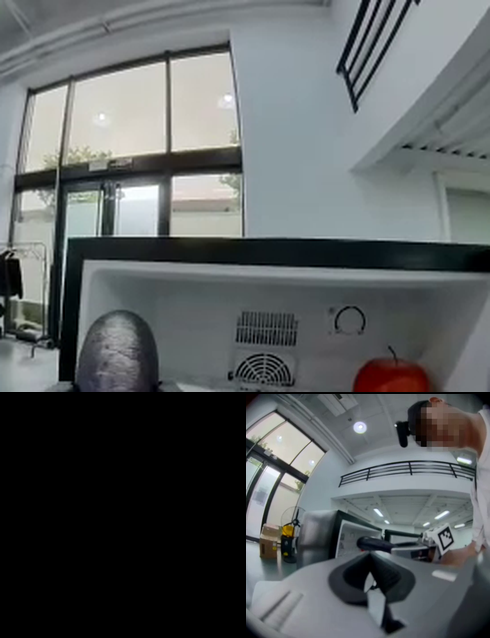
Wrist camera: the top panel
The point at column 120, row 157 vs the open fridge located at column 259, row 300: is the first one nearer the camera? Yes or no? No
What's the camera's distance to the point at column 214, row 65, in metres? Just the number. 3.902
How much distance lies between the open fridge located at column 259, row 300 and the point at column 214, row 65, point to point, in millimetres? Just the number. 4063
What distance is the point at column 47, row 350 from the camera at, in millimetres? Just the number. 2399
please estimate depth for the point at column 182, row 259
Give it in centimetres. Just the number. 21.0
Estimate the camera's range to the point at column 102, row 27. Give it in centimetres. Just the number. 337.1
